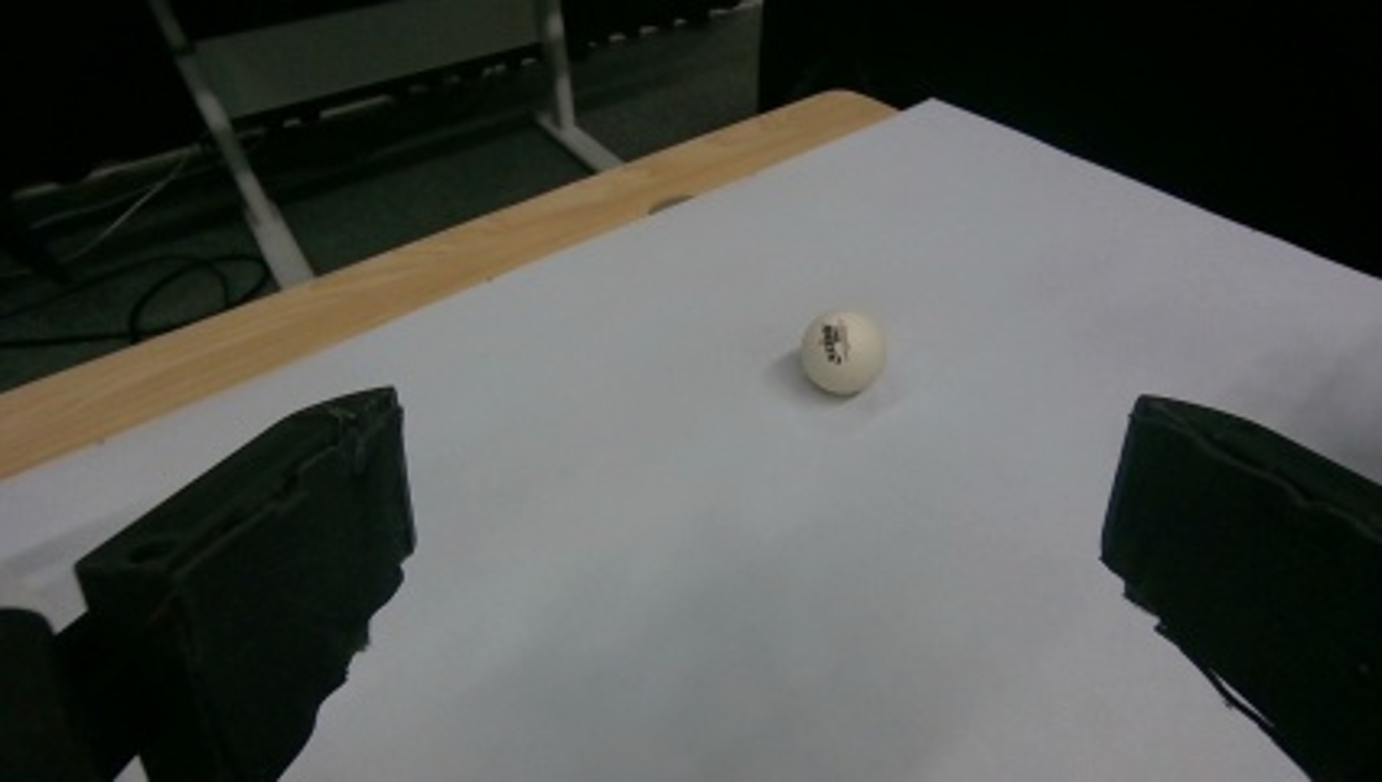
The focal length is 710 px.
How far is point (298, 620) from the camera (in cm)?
6.7
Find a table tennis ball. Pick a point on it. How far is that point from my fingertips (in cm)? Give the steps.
Where the fingertips would meet: pixel (751, 438), depth ≈ 11.4 cm
Table tennis ball: pixel (842, 340), depth ≈ 32.0 cm
Forward = object depth - fingertip depth = 32.0 - 11.4 = 20.6 cm
Right of the fingertips ≈ 5.9 cm
Down from the fingertips ≈ -3.1 cm
Total distance = √(forward² + right² + down²) = √(20.6² + 5.9² + (-3.1)²) = 21.7 cm
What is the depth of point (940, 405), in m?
0.340
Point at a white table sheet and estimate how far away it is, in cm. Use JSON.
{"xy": [761, 581], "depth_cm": 27.5}
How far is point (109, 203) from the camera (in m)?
1.672
